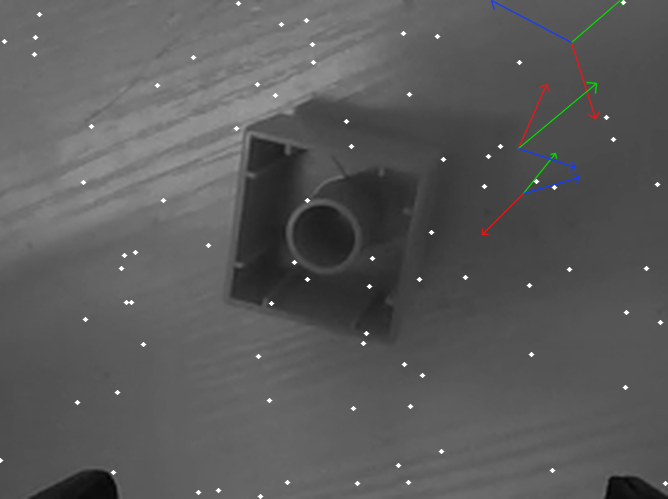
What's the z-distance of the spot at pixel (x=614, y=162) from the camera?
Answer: about 17.1 cm
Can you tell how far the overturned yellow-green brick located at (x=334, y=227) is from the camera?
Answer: about 17.0 cm
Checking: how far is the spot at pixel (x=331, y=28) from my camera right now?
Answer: about 17.9 cm
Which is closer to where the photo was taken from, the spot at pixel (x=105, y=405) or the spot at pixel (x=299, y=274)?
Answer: the spot at pixel (x=299, y=274)
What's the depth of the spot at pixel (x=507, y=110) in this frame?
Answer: about 17.4 cm
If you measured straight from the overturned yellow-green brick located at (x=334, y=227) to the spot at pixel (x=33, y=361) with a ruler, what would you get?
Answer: about 8.3 cm
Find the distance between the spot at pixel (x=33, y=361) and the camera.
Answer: about 21.3 cm
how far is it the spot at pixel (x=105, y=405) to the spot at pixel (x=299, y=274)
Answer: about 6.3 cm
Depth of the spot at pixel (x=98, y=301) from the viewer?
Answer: about 20.5 cm
